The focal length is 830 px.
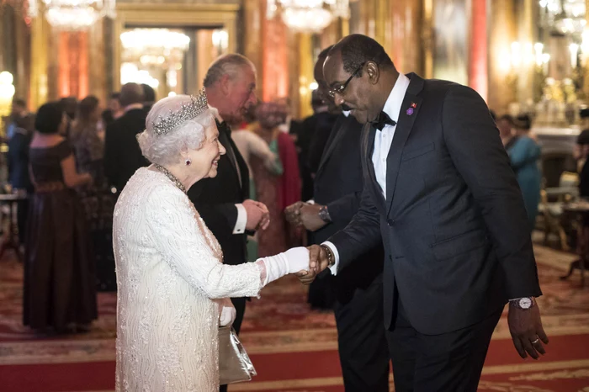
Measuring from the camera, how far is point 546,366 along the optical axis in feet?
18.2

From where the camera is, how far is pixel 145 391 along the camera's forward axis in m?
2.76

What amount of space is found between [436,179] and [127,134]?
3.53m

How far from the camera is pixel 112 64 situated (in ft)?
61.0

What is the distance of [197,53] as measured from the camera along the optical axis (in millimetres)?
36375

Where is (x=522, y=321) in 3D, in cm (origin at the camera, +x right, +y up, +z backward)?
(78, -43, -284)

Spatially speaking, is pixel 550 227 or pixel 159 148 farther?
pixel 550 227

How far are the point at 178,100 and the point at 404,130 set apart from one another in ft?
2.67

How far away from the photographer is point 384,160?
3.13 metres

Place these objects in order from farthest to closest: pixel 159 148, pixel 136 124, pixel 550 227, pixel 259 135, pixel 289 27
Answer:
pixel 289 27
pixel 550 227
pixel 259 135
pixel 136 124
pixel 159 148

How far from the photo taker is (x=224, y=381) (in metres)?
3.08

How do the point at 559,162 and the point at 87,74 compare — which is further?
the point at 87,74

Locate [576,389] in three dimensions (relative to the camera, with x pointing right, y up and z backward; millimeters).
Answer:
(1697, -1166, -5012)

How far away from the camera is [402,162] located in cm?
299

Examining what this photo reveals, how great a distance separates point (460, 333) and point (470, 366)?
0.43 ft

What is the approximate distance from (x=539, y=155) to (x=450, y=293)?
24.7 feet

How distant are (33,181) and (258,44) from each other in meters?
12.3

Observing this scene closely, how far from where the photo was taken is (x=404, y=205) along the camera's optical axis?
3.00 m

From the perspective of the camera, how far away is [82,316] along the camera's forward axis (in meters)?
6.89

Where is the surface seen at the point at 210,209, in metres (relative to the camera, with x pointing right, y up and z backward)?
(-0.38, -0.06, -3.80)

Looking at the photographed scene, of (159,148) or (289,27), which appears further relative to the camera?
(289,27)

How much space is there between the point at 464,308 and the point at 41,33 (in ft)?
57.2

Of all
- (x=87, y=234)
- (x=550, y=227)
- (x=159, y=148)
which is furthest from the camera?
(x=550, y=227)
